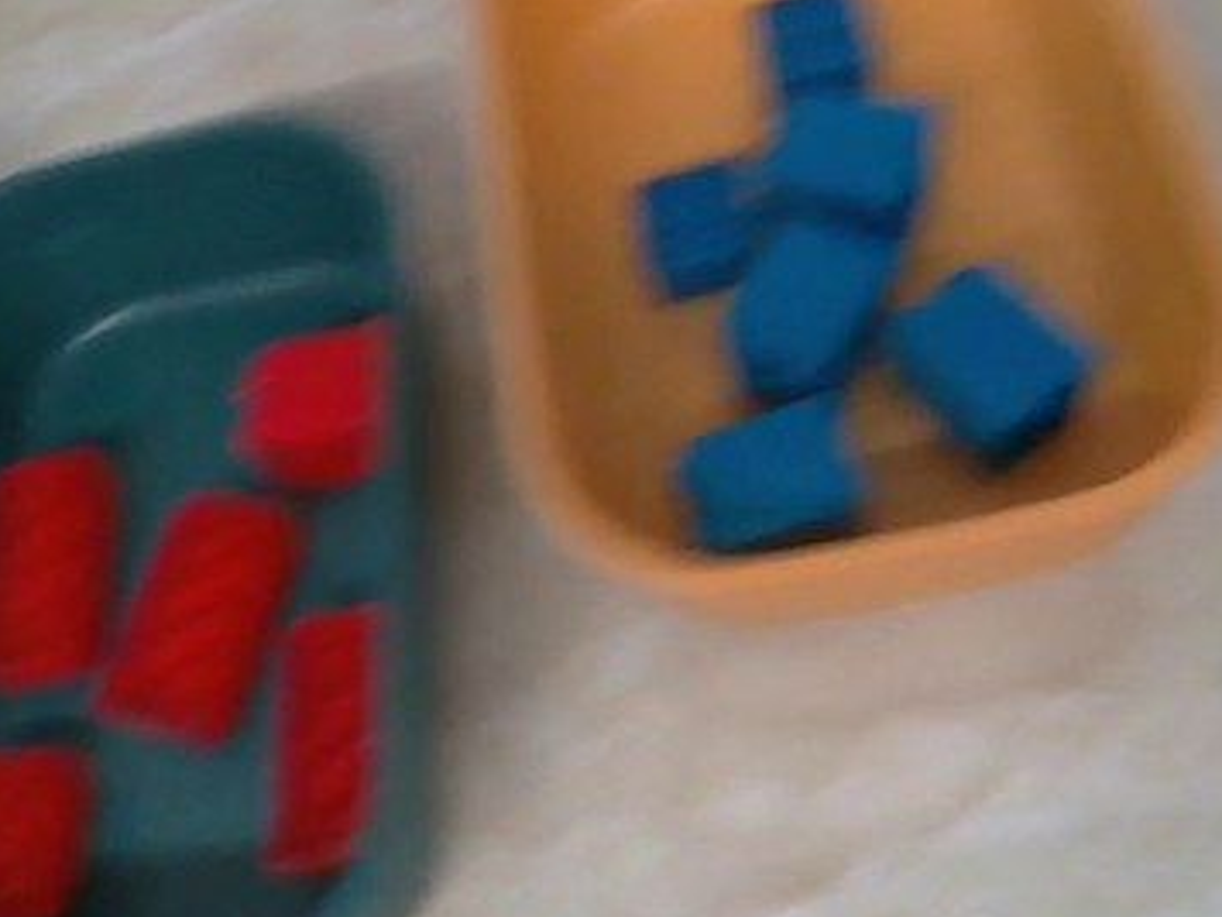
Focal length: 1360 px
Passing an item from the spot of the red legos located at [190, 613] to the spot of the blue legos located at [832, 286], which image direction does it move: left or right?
Right

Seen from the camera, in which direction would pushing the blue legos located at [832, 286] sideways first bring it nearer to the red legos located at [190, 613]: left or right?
Left

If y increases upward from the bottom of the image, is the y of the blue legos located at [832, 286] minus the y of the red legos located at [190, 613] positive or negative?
Positive

